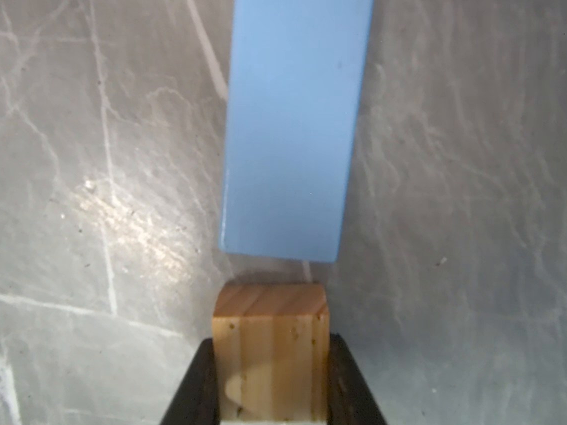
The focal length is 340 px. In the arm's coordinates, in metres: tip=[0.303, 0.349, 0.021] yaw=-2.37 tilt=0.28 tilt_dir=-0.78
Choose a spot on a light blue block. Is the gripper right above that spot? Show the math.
Light blue block: pixel (294, 105)
Going straight down, the gripper lands at: (278, 356)
Offset right in the image: about 0.003 m
Offset up in the image: about 0.066 m
Image right, in the arm's axes = (cos(yaw), sin(yaw)) = (cos(-2.37), sin(-2.37)) = (-0.717, -0.697)
Image up, in the arm's axes = (-sin(yaw), cos(yaw)) = (0.697, -0.717)
Move = offset right * image right + offset up * image up = 0.003 * (-0.717, -0.697) + 0.066 * (0.697, -0.717) = (0.044, -0.049) m
Target = tip + move = (0.303, 0.349) + (0.044, -0.049) = (0.347, 0.300) m
Distance to move = sqrt(0.044^2 + (-0.049)^2) = 0.066 m
Lined up (within 0.02 m)? 0.066 >= 0.02, so no
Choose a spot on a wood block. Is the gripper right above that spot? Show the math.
Wood block: pixel (270, 318)
Going straight down, the gripper lands at: (278, 356)
Offset right in the image: about -0.002 m
Offset up in the image: about 0.016 m
Image right, in the arm's axes = (cos(yaw), sin(yaw)) = (cos(-2.37), sin(-2.37)) = (-0.717, -0.697)
Image up, in the arm's axes = (-sin(yaw), cos(yaw)) = (0.697, -0.717)
Move = offset right * image right + offset up * image up = -0.002 * (-0.717, -0.697) + 0.016 * (0.697, -0.717) = (0.013, -0.010) m
Target = tip + move = (0.303, 0.349) + (0.013, -0.010) = (0.316, 0.339) m
Distance to move = sqrt(0.013^2 + (-0.010)^2) = 0.016 m
Lined up (within 0.02 m)? 0.016 < 0.02, so yes
